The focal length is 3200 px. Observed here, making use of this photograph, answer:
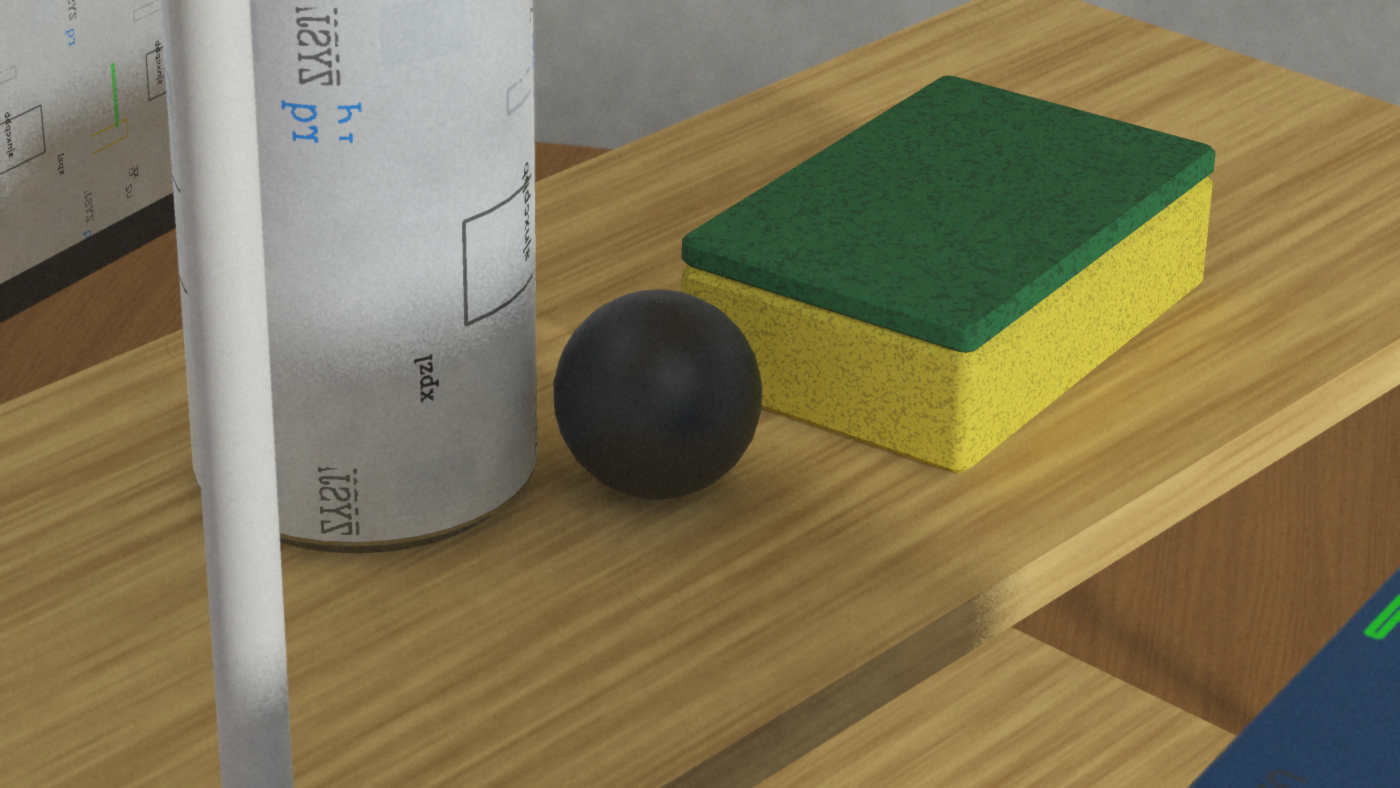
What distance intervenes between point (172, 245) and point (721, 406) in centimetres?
62.9

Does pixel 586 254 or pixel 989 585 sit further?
pixel 586 254

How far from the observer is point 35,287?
835mm

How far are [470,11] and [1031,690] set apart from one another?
417 mm

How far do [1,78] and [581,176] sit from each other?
161 millimetres

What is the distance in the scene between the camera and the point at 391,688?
556 mm

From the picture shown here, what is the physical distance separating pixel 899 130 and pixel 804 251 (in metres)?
0.06

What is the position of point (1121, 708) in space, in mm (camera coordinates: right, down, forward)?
(119, 89, 908)

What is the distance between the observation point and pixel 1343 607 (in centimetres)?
97.9

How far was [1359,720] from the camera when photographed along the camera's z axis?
1.276 ft

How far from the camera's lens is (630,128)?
2908 millimetres

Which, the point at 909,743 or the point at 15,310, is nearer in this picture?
the point at 15,310

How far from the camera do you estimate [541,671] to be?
0.56m

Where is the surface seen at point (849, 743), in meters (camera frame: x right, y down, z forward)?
(0.042, 0.097, 0.891)

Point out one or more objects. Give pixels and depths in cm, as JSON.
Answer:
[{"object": "ball", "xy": [657, 394], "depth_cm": 58.9}]

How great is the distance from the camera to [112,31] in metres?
0.83

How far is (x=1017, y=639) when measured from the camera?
3.079 feet

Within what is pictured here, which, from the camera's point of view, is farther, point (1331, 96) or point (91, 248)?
point (91, 248)
